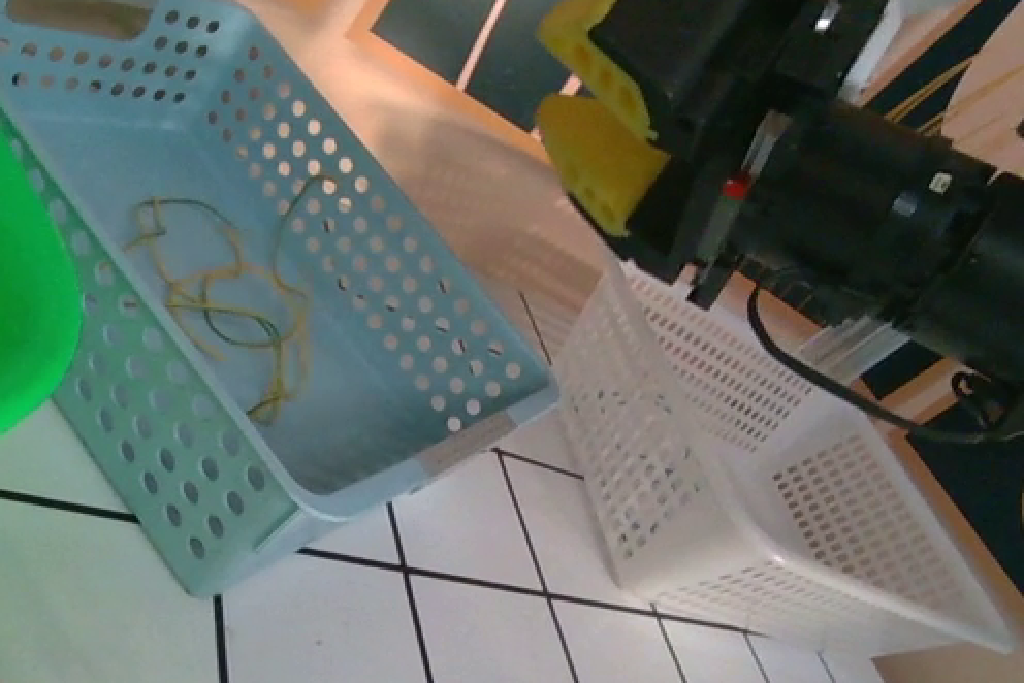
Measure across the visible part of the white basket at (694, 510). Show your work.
Actual span: about 32.0 cm
Opposite edges: (560, 359), (928, 645)
Span in the image = sqrt((928 - 560)^2 + (645 - 359)^2) = 466 px
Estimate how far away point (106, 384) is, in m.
0.295
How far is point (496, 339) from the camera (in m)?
0.428
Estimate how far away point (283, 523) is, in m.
0.263
